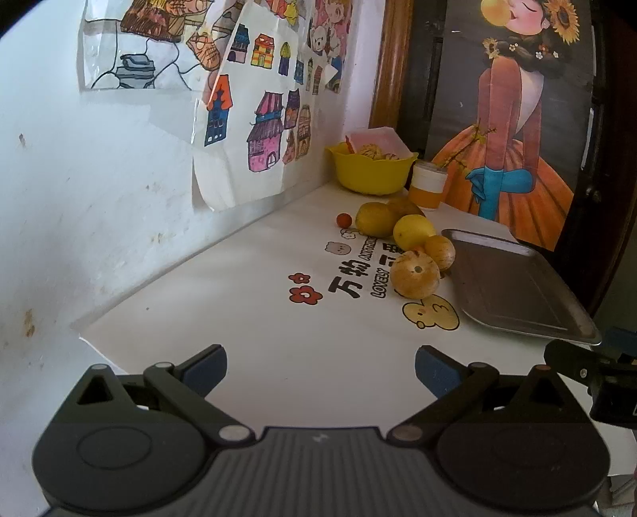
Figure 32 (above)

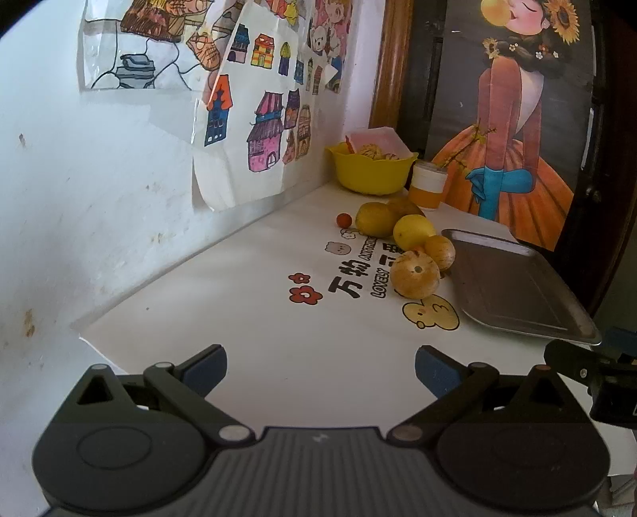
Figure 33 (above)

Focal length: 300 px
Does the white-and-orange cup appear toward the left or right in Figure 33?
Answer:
Right
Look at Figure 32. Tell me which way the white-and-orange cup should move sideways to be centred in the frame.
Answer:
Left
